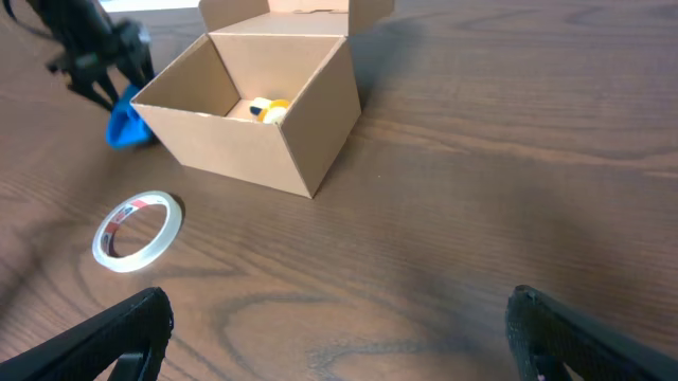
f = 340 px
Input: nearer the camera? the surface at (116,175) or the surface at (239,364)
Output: The surface at (239,364)
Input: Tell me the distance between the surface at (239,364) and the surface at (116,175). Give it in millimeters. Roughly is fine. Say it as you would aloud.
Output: Three hundred nineteen millimetres
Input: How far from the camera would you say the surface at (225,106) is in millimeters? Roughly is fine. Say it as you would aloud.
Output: Four hundred sixty-four millimetres
